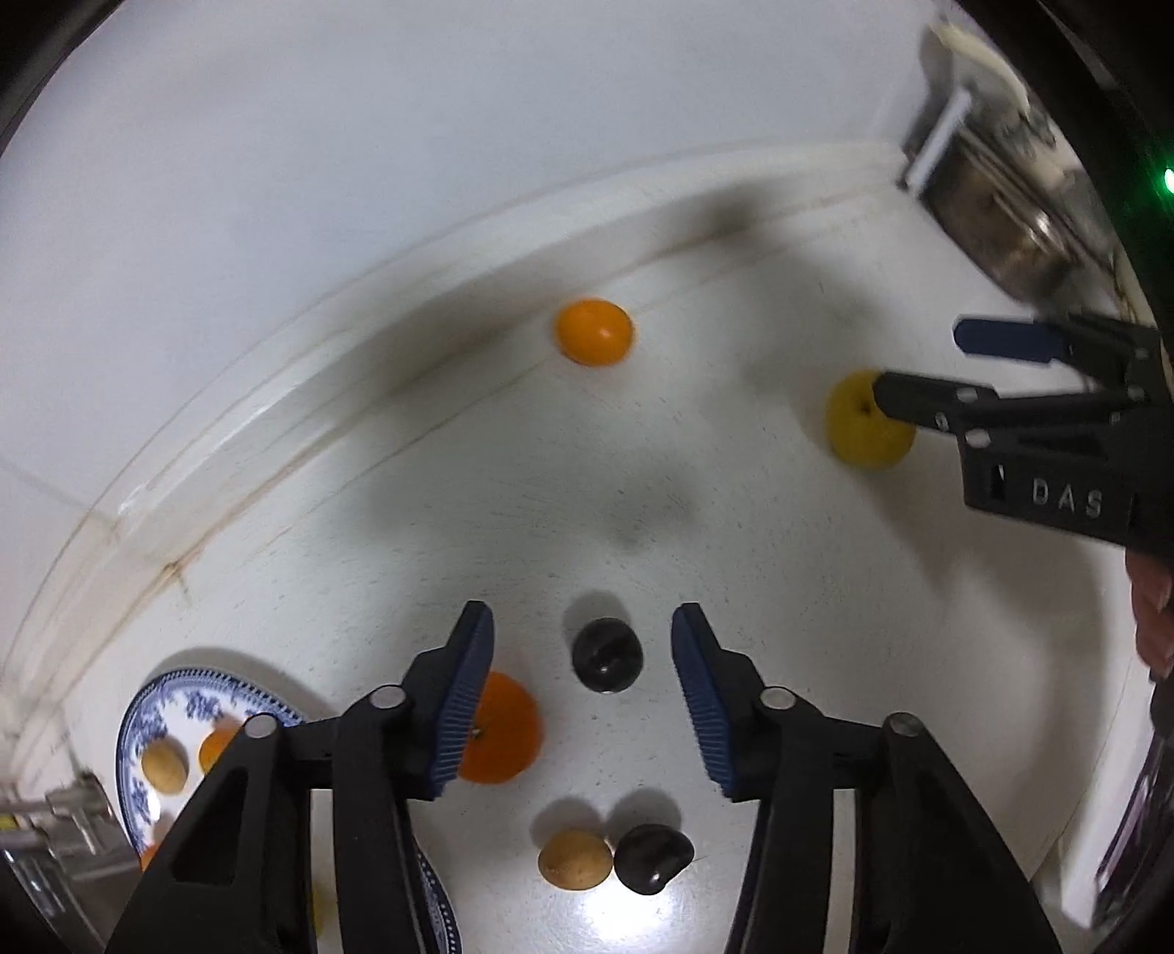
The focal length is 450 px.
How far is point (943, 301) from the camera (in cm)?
25.6
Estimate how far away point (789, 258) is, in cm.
25.0
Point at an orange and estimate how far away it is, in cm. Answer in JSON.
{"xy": [500, 727], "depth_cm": 13.0}
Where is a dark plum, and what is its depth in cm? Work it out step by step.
Pixel: (606, 654)
Edge pixels: (572, 667), (640, 644)
Size in the image = sqrt((640 - 572)^2 + (667 - 644)^2) = 72 px
True size: about 2.5 cm
Depth = focal length * true size / size in the image = 450 * 2.5 / 72 = 15.6 cm
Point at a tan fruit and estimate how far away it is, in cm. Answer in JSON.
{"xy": [574, 859], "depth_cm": 12.2}
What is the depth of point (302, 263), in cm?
12.6
